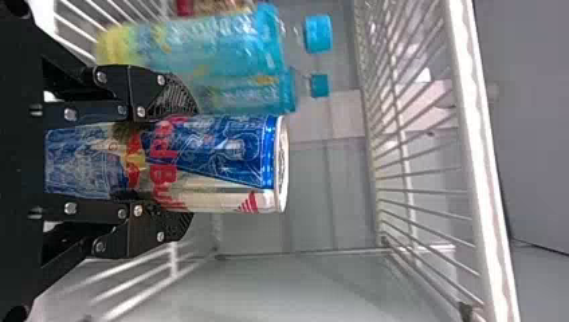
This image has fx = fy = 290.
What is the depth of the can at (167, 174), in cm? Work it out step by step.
Physical span: about 4.4 cm
Opposite edges: (167, 120), (167, 207)
Apparent span = 207 - 120 = 87 px
Depth = focal length * physical span / apparent span = 290 * 4.4 / 87 = 14.7 cm
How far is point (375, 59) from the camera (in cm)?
41.5
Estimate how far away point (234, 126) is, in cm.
15.0
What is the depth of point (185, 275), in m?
0.402
